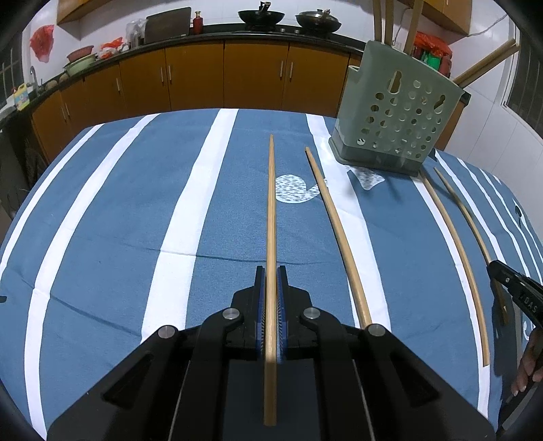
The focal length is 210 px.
The green perforated utensil holder near (x=397, y=115) sits 16.9 cm from the camera.
Comparing point (x=234, y=144) with the wooden chopstick near (x=270, y=204), the nearer to the camera is the wooden chopstick near (x=270, y=204).
Point (x=267, y=156) lies at roughly 21.5 cm from the camera.
